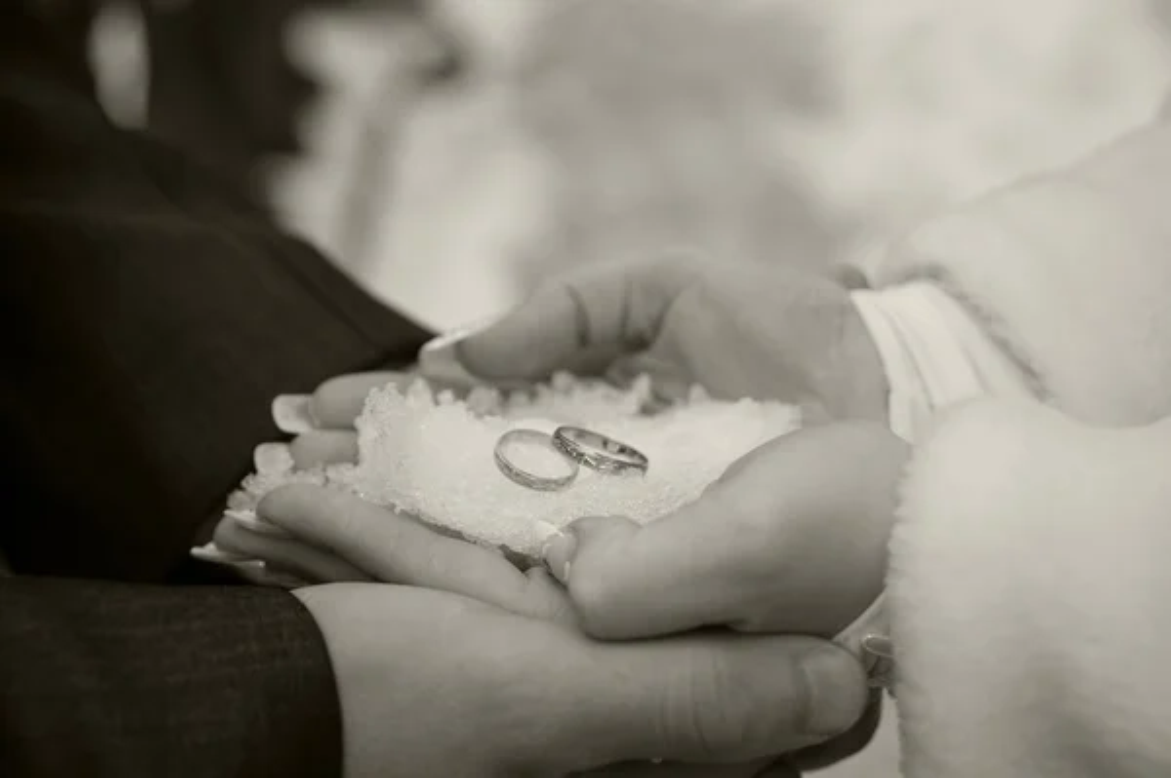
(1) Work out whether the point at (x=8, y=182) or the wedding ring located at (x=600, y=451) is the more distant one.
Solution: the point at (x=8, y=182)
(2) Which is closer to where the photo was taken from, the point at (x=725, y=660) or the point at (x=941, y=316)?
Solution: the point at (x=725, y=660)
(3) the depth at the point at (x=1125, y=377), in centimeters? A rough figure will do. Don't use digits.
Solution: thirty-eight centimetres
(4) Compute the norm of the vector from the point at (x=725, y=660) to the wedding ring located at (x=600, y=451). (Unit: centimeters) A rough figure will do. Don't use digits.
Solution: six centimetres
